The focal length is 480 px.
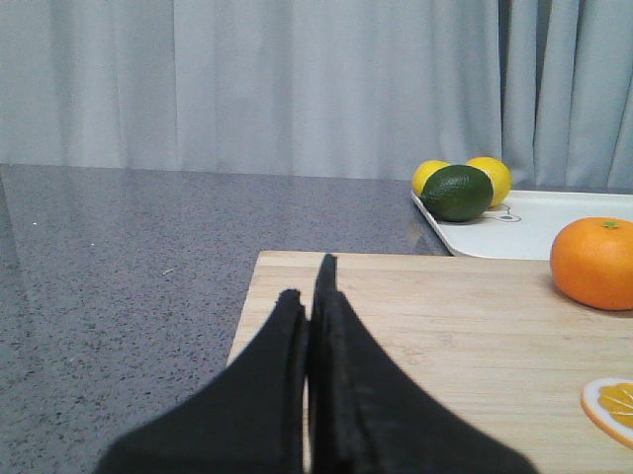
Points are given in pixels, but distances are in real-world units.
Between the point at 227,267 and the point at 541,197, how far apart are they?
18.79 inches

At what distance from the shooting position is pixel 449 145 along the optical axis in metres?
0.781

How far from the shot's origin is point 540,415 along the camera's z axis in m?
0.234

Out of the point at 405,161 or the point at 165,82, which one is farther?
the point at 405,161

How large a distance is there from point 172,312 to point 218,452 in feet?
1.014

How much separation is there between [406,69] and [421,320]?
514 mm

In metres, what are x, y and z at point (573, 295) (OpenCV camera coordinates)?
(0.182, 0.058, 0.349)

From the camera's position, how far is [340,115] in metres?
0.759

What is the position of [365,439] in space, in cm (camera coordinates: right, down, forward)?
(0.6, 2.9, 6.2)

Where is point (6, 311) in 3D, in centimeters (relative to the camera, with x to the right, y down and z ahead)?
(-21.6, 6.7, 34.0)

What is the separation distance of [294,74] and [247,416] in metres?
0.714

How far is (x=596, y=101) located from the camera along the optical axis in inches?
29.86

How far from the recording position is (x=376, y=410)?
6.8cm

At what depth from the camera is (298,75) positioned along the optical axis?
0.738m

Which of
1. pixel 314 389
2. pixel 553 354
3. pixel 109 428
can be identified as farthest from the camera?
pixel 553 354

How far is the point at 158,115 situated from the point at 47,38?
0.186 m

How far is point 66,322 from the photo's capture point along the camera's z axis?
329 millimetres

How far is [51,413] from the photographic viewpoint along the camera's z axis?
9.65 inches

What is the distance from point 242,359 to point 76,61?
77.1cm

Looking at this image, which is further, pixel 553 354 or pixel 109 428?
pixel 553 354

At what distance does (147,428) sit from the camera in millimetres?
61

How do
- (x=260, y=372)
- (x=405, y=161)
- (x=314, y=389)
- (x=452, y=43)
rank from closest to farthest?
(x=260, y=372) → (x=314, y=389) → (x=452, y=43) → (x=405, y=161)
